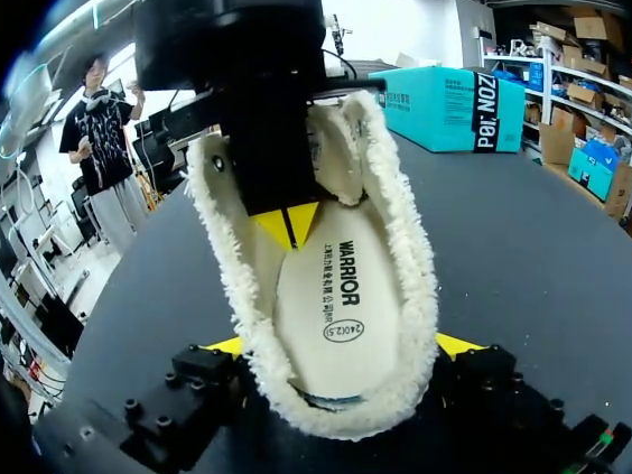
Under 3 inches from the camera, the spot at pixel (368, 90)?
No
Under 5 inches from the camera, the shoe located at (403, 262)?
Yes
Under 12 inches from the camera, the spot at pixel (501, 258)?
Yes
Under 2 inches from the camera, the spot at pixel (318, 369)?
No
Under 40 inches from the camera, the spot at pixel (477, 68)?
No
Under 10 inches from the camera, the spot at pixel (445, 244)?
Yes
